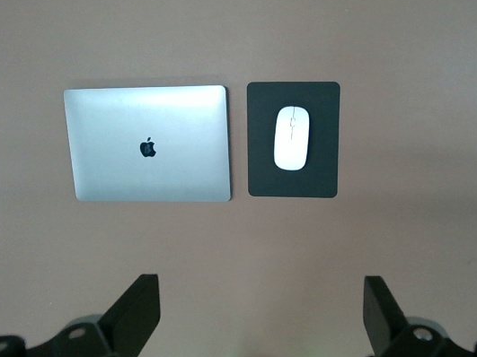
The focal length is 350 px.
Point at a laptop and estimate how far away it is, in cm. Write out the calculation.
Pixel: (145, 143)
Endpoints: (70, 147), (228, 143)
Span in pixels = sqrt((228 - 70)^2 + (147 - 143)^2) = 158 px
Real span: about 30.5 cm
Distance = focal length * real span / span in pixels = 350 * 30.5 / 158 = 67.6 cm
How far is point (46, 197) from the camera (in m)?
0.682
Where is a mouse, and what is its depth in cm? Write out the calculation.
Pixel: (293, 120)
Endpoints: (289, 170), (294, 105)
Span in pixels = sqrt((294 - 289)^2 + (170 - 105)^2) = 65 px
Real span: about 11.4 cm
Distance = focal length * real span / span in pixels = 350 * 11.4 / 65 = 61.4 cm
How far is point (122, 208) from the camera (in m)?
0.675
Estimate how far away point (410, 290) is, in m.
0.665
